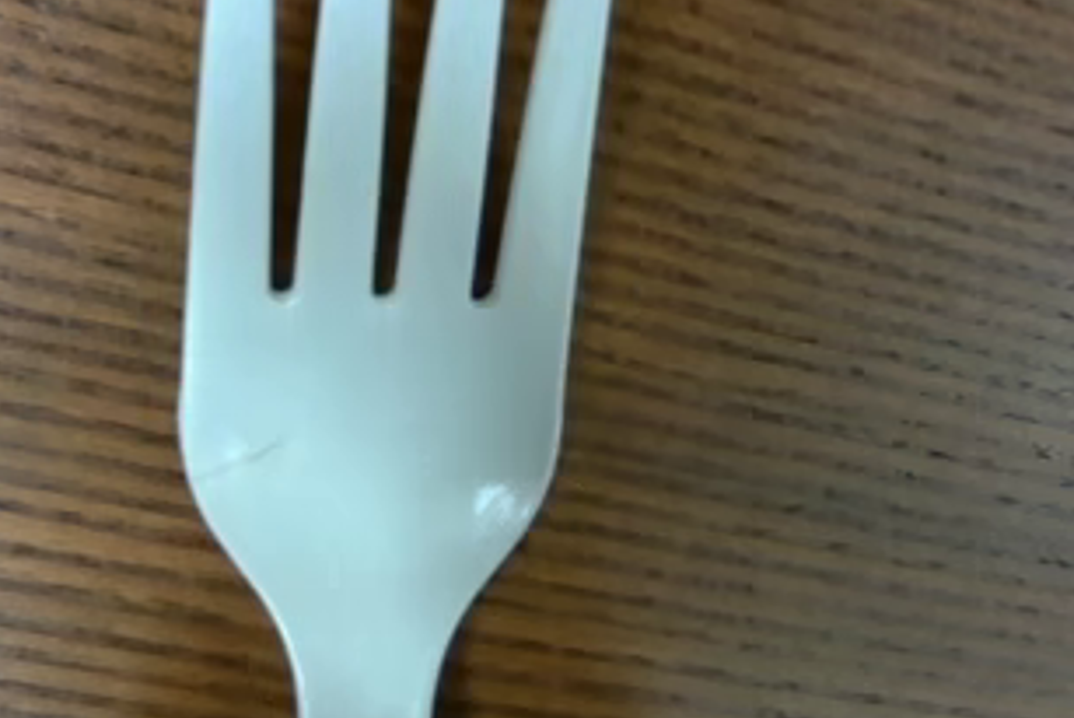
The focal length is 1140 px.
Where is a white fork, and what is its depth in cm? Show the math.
Position in the image: (372, 404)
Opposite edges: (187, 466), (539, 497)
Span in pixels = √((539 − 187)² + (497 − 466)²) = 353 px
Real span ≈ 2.6 cm
Depth = focal length × real span ÷ span in pixels = 1140 × 2.6 ÷ 353 = 8.4 cm
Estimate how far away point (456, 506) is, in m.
0.086
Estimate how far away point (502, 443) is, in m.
0.085
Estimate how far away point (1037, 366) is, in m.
0.089
